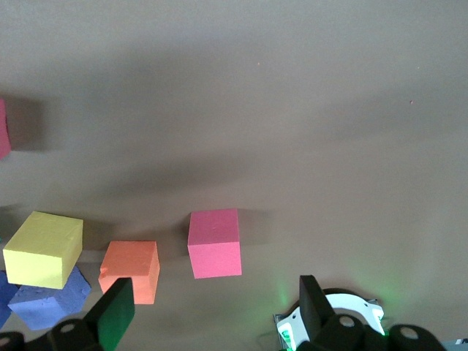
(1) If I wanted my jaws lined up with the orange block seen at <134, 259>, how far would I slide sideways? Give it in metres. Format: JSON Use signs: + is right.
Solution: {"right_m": -0.119}
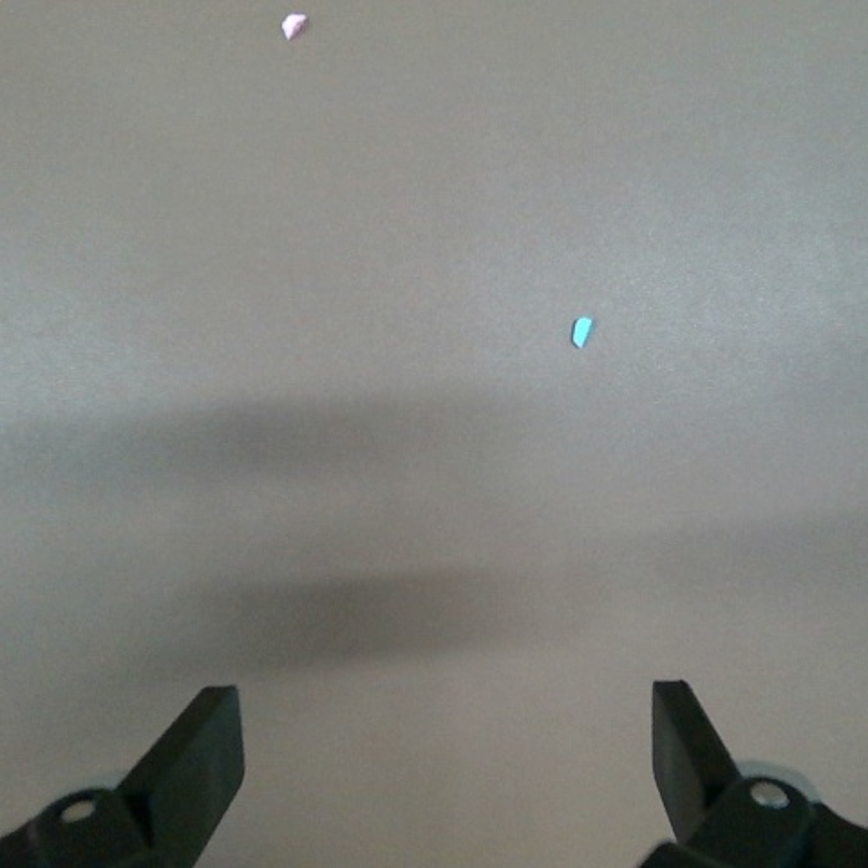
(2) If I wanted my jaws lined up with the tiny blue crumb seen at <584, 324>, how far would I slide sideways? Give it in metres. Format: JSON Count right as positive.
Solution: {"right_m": 0.050}
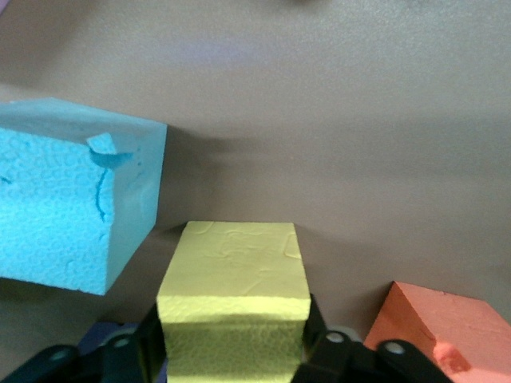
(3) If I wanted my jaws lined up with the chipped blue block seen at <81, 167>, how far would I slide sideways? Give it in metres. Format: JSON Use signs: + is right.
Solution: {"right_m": -0.048}
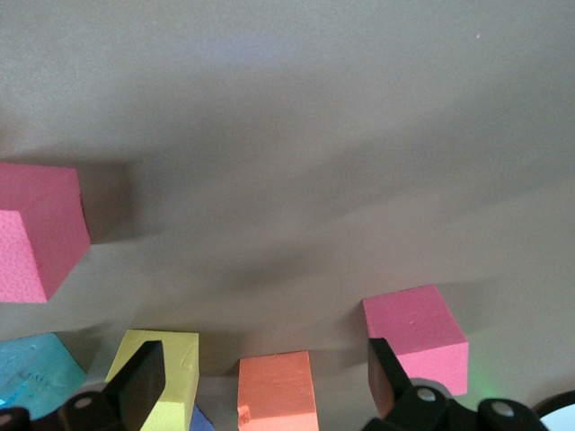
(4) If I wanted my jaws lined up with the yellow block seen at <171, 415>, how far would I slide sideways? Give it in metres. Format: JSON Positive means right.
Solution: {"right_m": -0.074}
